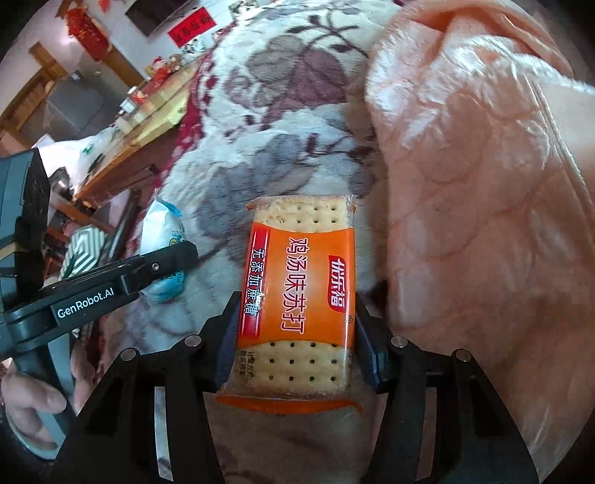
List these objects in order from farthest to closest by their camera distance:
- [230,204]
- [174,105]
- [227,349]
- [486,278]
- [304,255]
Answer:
[174,105] → [230,204] → [304,255] → [227,349] → [486,278]

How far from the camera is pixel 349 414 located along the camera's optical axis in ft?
0.317

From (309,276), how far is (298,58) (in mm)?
258

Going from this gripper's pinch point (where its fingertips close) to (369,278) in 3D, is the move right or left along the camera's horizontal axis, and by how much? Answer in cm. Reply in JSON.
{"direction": "right", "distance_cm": 4.3}

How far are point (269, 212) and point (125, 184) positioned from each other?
937 mm

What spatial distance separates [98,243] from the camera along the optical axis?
0.268 meters

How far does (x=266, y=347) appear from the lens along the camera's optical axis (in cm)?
9.2

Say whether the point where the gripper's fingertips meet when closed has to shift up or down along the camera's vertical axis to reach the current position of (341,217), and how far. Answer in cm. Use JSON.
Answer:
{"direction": "up", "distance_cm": 5.0}

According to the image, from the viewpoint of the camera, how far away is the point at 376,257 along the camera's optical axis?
13.2 centimetres

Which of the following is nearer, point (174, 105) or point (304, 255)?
point (304, 255)

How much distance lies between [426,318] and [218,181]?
0.203 metres

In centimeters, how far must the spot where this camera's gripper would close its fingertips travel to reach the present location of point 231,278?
5.3

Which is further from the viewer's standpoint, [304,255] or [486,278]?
[304,255]

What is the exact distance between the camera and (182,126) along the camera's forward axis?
1.122 ft

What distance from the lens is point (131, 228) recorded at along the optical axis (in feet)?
0.953

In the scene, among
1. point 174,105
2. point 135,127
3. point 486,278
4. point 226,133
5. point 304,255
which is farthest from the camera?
point 135,127

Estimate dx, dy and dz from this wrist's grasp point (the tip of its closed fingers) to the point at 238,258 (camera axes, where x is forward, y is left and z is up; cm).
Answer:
(3.1, 4.1, 2.6)

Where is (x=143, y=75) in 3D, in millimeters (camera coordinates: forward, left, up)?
(1560, 1634, 1815)

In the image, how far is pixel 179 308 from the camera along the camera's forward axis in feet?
0.524

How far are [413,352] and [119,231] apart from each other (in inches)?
14.97

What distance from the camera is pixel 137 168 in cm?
61.1

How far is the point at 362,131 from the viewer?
195 mm

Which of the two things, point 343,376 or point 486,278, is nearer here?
point 486,278

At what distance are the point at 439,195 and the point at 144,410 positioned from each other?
14.0 centimetres

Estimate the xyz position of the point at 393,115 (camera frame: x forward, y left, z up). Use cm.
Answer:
(13.2, -6.9, 9.0)

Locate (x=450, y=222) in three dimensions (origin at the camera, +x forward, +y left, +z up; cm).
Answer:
(7.9, -6.5, 0.9)

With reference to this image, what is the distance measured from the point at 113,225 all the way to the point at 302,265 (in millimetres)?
361
